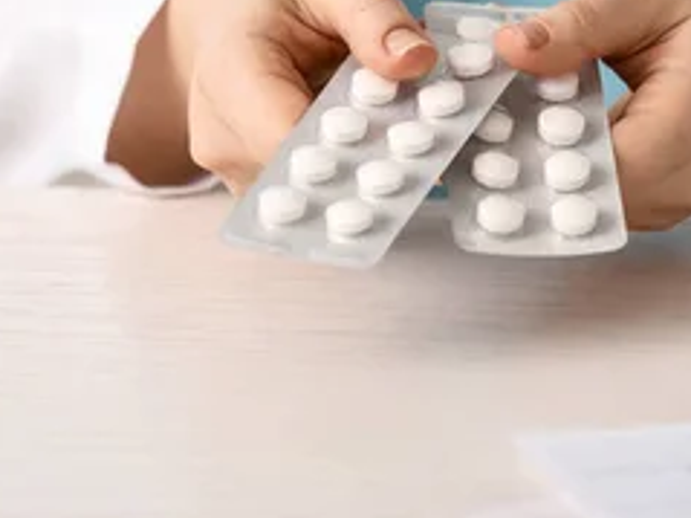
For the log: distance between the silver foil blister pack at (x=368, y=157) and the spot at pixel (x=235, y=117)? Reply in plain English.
Close to 5.6 centimetres.
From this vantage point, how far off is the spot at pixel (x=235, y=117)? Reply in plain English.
The depth is 78.6 centimetres.
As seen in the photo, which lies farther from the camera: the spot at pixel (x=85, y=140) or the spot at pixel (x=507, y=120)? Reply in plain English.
Probably the spot at pixel (x=85, y=140).
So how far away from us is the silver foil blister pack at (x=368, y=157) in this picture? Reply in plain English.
About 74.4 centimetres.
